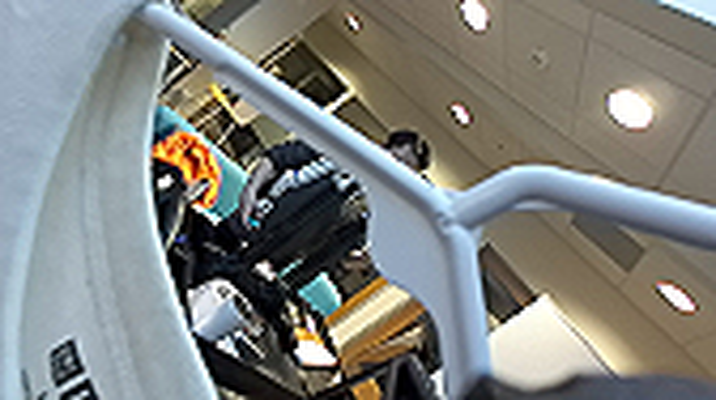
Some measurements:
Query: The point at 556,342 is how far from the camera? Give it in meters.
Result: The camera is 2.002 meters from the point at 556,342.
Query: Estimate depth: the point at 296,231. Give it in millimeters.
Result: Around 1455 millimeters.
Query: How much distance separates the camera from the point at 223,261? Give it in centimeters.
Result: Its depth is about 138.1 centimeters.
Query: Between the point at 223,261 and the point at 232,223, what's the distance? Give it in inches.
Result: It's about 8.5 inches.
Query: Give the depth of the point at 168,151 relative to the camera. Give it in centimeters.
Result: The camera is 199.1 centimeters from the point at 168,151.
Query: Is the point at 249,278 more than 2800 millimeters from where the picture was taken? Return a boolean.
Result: false
